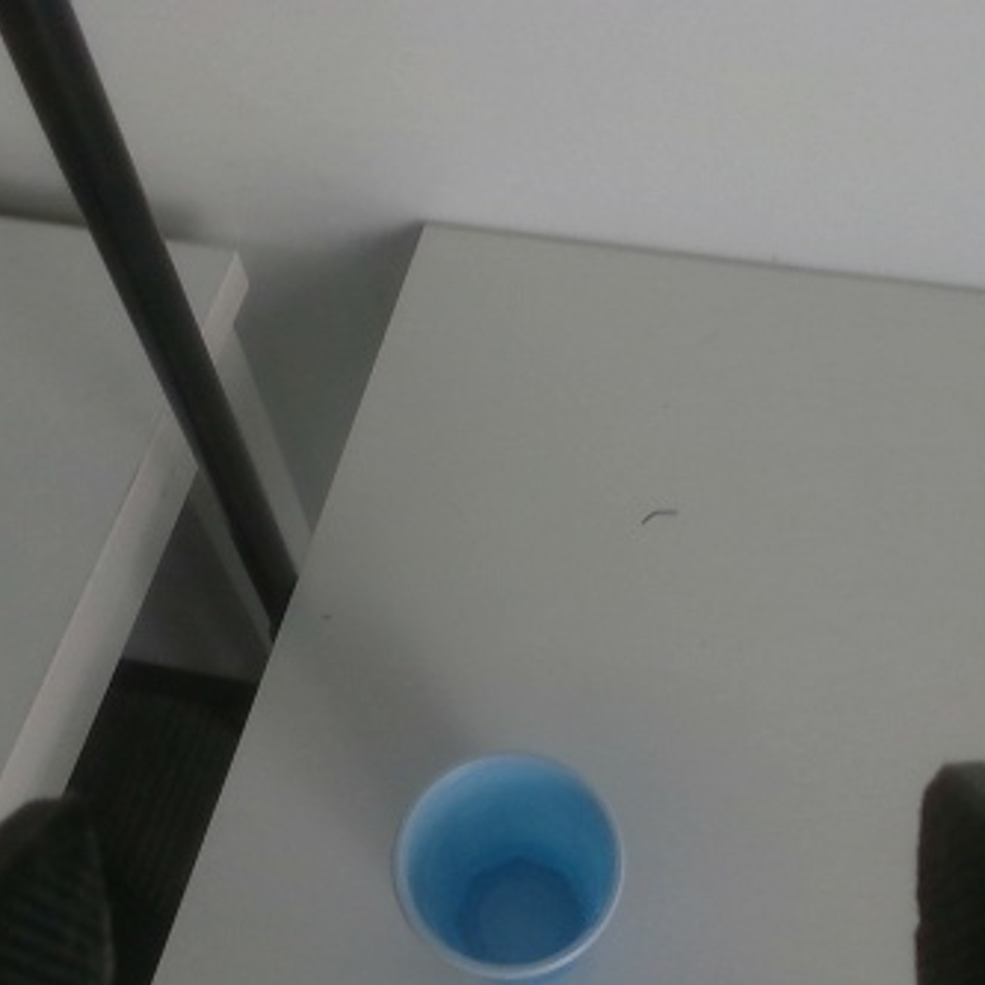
If I wanted my jaws lined up with the dark bar at (x=90, y=181), how far would I slide sideways in inches? Use a full sentence. -> In the left-right direction, the dark bar at (x=90, y=181) is displaced from the claw by 4.9 inches to the left.
Moving forward 6.2 inches along where it's aimed, does the hand stay short of the dark bar at (x=90, y=181)? -> yes
Forward distance along the approach axis, fingertips to the cup in inches? Use a full sentence. -> The remaining forward travel before the fingers are even with the cup is 12.3 inches.
Give the up/down error between the gripper's forward axis and the dark bar at (x=90, y=181), measured in the wrist camera view. I need it in inches. Use a full sentence. -> In the tool frame, the up-or-down offset from the tool line to the dark bar at (x=90, y=181) is 1.0 inches up.
